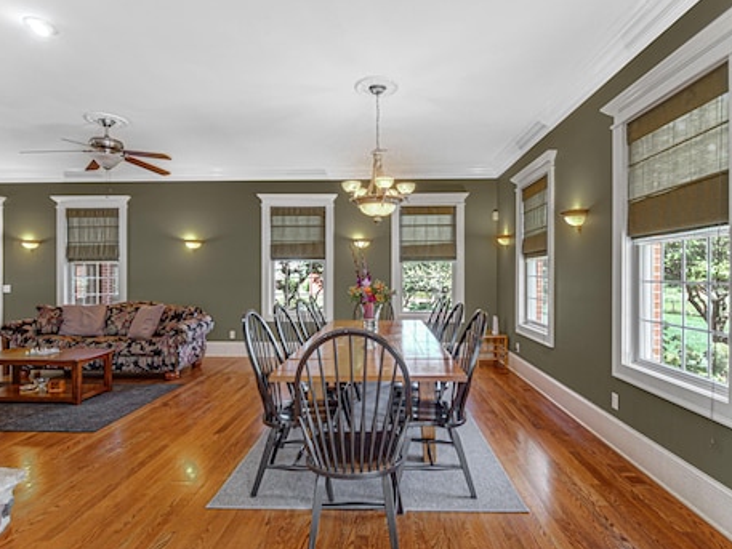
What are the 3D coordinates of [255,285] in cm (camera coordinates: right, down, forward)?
(-172, 18, 717)

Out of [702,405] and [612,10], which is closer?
[702,405]

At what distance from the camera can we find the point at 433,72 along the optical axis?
12.3 ft

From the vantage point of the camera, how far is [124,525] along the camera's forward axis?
233 centimetres

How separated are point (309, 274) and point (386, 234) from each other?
135 centimetres

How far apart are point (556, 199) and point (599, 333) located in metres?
1.58

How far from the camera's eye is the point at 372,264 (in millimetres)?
7055

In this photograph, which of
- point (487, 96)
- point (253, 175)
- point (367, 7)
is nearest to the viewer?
point (367, 7)

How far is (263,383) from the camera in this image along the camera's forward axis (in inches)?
98.6

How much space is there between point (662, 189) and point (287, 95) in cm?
312

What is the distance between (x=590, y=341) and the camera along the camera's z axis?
3736 millimetres

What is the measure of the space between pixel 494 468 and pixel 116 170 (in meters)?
6.84

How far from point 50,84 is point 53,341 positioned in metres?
3.17

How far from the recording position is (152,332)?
6.11 metres

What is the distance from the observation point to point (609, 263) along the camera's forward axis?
343 cm

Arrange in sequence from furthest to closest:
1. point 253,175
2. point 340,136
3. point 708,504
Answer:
point 253,175, point 340,136, point 708,504

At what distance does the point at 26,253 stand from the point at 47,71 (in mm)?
4709

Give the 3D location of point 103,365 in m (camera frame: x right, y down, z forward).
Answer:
(-3.08, 1.08, 5.41)

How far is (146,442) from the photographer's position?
3.50 metres

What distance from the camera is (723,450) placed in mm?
2217

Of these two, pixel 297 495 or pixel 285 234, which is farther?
pixel 285 234

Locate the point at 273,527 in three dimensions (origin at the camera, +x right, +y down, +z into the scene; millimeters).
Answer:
(-468, 1282, 2293)

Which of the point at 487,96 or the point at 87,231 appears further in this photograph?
the point at 87,231
